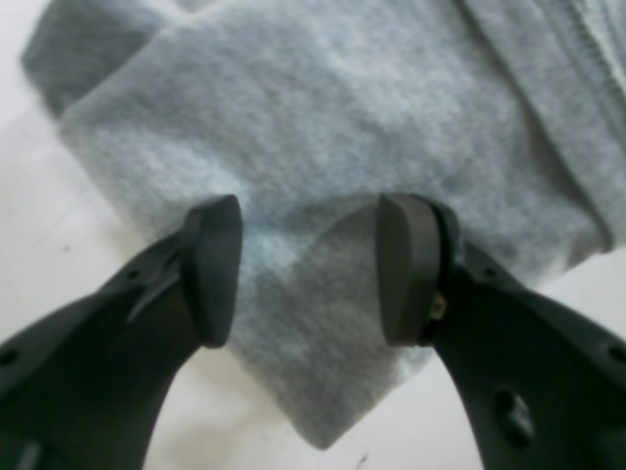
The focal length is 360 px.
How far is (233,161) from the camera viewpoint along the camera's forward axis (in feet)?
0.38

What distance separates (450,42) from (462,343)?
0.310 ft

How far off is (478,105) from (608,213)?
5.7 cm

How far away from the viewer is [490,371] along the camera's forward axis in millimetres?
74

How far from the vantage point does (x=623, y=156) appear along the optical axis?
0.368 feet

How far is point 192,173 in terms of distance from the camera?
115 millimetres

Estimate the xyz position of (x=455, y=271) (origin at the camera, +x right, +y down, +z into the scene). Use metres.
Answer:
(0.034, 0.009, 0.083)

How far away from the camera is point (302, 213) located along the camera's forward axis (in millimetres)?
117

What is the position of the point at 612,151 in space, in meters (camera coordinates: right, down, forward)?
(0.097, -0.027, 0.112)

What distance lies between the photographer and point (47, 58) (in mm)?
114

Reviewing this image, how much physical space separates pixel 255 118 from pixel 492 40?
80 millimetres

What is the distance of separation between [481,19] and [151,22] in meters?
0.10

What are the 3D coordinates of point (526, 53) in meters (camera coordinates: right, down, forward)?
(0.068, -0.058, 0.111)

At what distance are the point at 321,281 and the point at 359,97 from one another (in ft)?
0.20

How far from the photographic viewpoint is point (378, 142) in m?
0.11

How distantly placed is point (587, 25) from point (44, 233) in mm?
200

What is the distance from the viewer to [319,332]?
0.389 feet

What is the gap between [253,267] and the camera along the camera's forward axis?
0.387ft
